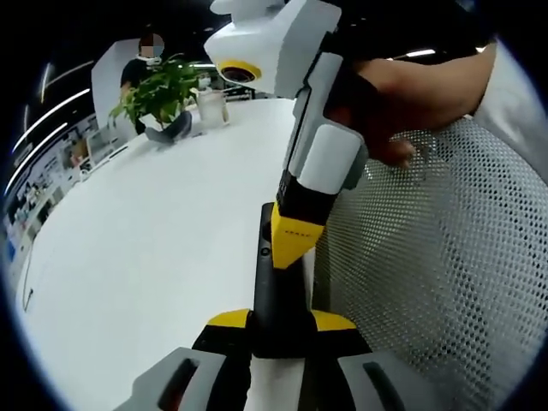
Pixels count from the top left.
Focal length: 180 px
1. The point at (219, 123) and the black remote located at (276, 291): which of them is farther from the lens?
point at (219, 123)
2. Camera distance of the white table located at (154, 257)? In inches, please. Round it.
6
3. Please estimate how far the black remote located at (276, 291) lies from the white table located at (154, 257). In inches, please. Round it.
6
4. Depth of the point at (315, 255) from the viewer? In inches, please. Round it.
6
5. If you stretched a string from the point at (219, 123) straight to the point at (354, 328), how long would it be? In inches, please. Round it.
25
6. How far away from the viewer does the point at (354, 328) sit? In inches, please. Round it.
3
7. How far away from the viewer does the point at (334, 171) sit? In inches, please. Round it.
3
